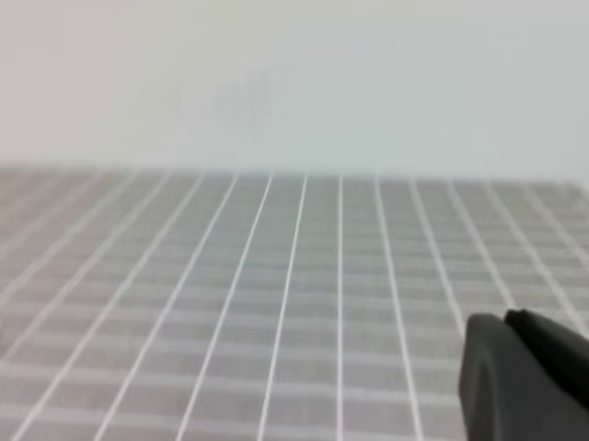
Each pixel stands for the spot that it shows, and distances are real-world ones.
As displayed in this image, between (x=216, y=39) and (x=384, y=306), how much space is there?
1.297 feet

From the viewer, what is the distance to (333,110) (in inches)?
27.81

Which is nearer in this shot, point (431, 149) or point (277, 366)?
point (277, 366)

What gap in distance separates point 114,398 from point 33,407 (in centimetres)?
4.8

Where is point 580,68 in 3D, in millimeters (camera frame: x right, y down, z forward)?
(345, -196, 656)

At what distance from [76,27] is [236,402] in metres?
0.526

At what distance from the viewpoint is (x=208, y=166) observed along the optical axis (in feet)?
2.457

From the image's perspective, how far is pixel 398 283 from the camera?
497 mm

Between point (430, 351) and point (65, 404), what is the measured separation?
0.250 meters

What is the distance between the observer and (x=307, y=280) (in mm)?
498

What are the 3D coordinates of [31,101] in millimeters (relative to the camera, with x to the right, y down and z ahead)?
(-325, -174, 727)

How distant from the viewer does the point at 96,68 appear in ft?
2.297

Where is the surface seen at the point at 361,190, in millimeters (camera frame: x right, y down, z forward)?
(97, -58, 704)

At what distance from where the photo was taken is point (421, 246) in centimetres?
56.4

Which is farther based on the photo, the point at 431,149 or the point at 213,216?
the point at 431,149

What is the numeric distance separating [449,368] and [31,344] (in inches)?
11.60

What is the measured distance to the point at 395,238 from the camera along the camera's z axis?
581 millimetres

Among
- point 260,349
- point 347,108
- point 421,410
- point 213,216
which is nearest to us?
point 421,410

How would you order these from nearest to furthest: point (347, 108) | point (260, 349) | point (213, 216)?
point (260, 349) < point (213, 216) < point (347, 108)

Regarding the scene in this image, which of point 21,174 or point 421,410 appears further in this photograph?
point 21,174

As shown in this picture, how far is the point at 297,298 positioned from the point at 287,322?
3.6cm

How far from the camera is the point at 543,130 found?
69.8 centimetres

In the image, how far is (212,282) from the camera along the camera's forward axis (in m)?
0.493
